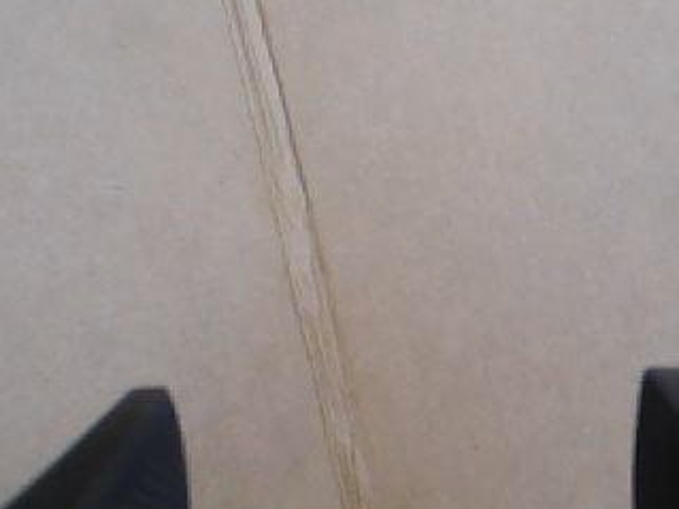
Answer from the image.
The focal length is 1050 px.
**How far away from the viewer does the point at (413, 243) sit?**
281mm

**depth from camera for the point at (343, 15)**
286mm

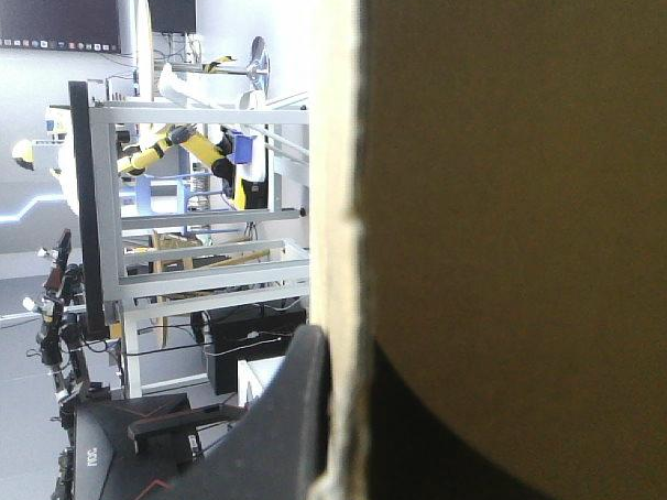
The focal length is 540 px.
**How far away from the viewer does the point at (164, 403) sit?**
1638mm

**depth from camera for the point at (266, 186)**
2535mm

